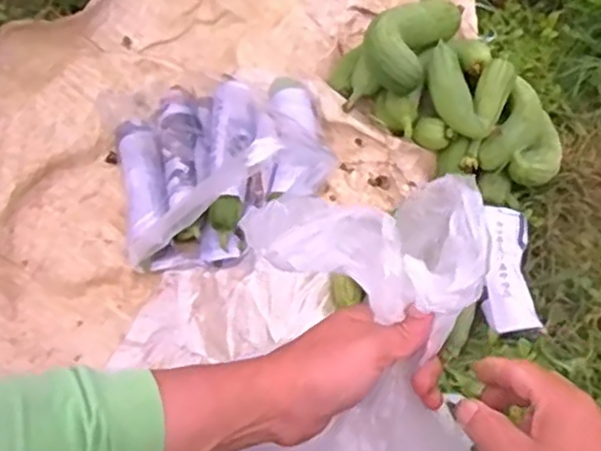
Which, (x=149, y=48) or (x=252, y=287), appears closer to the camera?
(x=252, y=287)

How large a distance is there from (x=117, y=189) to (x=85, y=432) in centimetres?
69.2

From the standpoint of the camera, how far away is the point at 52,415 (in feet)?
1.191

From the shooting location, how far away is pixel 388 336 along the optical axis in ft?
1.471

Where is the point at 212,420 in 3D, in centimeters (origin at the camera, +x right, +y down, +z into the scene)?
(-5.1, 11.3, 40.9)

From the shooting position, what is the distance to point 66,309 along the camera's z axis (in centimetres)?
94.5

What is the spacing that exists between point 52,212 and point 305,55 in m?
0.471

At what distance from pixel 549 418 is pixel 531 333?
48.3 cm

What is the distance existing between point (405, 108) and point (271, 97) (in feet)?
0.652

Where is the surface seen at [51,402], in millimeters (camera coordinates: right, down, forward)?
(-130, 93, 368)

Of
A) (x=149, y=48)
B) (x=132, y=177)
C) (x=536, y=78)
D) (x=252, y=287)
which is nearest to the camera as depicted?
(x=252, y=287)

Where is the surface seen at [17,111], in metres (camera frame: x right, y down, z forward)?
(-0.407, -0.164, 1.003)

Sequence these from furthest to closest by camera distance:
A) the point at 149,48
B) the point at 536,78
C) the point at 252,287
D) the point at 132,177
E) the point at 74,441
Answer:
the point at 149,48 > the point at 536,78 > the point at 132,177 > the point at 252,287 > the point at 74,441

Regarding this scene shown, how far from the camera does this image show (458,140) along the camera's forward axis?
98.3 cm

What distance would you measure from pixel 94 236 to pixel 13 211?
0.117m

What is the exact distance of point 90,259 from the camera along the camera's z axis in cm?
95.9

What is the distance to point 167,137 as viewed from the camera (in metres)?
0.977

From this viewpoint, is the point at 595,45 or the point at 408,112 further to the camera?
the point at 595,45

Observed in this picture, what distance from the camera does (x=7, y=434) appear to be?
344 mm

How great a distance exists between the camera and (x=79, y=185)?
3.308 feet

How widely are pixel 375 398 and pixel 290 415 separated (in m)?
0.079

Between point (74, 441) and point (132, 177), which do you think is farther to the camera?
point (132, 177)

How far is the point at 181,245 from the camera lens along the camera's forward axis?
96.5 centimetres
